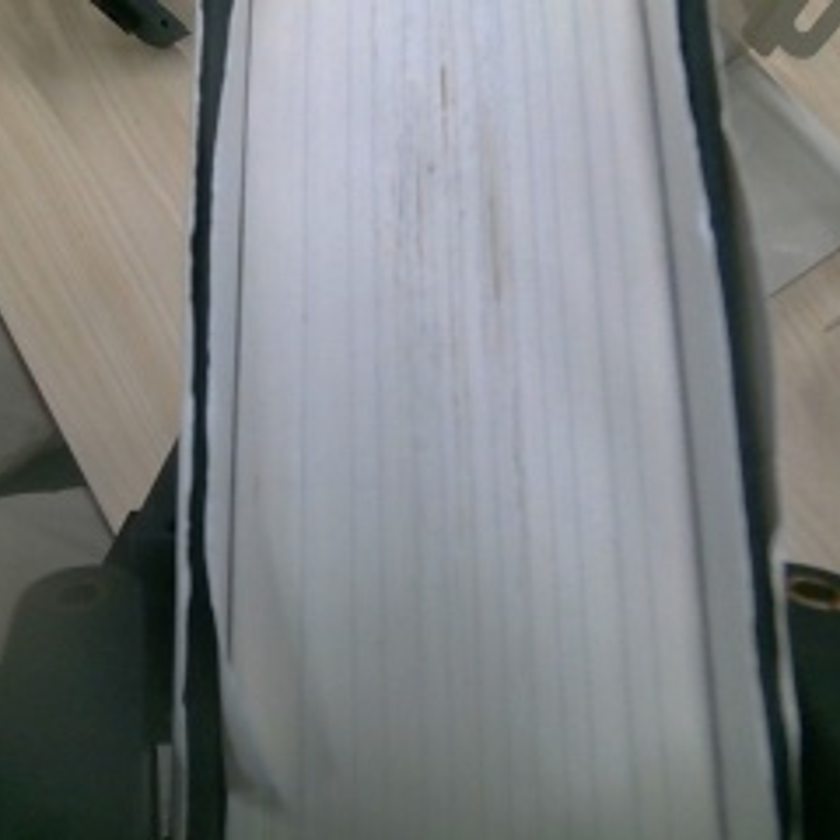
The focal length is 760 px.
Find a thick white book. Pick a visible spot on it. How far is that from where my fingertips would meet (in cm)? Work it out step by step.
Where the fingertips would meet: at (388, 463), depth ≈ 11.2 cm
Thick white book: at (470, 533), depth ≈ 6.5 cm
Forward = object depth − fingertip depth = 6.5 − 11.2 = -4.7 cm
Right of the fingertips ≈ 0.3 cm
Down from the fingertips ≈ 0.3 cm
Distance = √(forward² + right² + down²) = √((-4.7)² + 0.3² + 0.3²) = 4.7 cm
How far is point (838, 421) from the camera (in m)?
0.276
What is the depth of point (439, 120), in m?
0.071
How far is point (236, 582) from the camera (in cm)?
6.7
